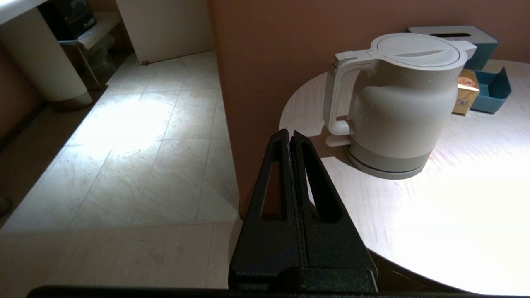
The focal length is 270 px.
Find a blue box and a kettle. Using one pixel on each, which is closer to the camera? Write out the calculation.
Blue box: at (494, 83), depth ≈ 58.5 cm
Kettle: at (411, 64), depth ≈ 34.0 cm
Comparison: 34.0 < 58.5
Answer: kettle
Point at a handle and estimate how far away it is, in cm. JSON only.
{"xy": [350, 61], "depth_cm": 36.1}
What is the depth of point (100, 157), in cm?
166.4
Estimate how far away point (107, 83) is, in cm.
227.9
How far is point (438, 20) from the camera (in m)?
0.659
